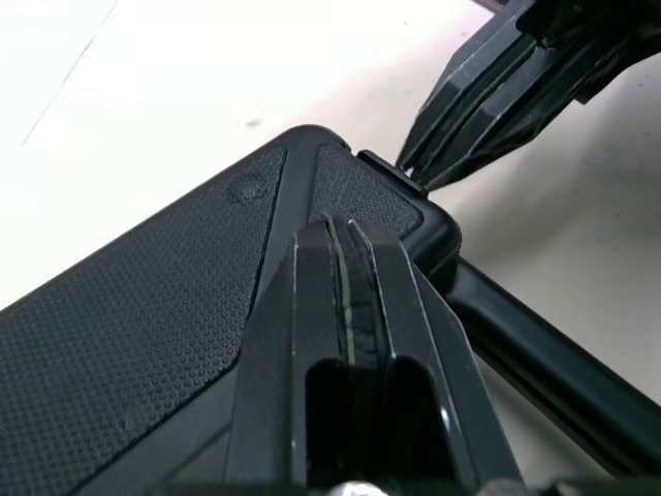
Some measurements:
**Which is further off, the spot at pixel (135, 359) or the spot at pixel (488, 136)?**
spot at pixel (488, 136)

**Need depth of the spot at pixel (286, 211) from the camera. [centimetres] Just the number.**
10.8

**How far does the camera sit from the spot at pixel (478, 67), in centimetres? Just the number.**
11.7

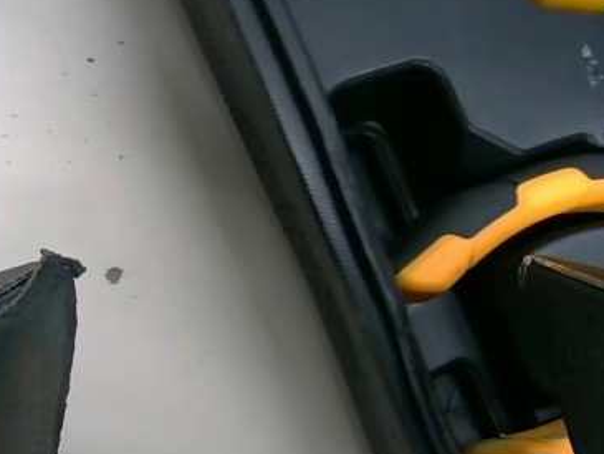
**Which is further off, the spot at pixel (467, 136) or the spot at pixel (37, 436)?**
spot at pixel (467, 136)

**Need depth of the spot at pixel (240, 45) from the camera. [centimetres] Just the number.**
10.6

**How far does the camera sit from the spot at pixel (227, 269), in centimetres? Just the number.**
13.3

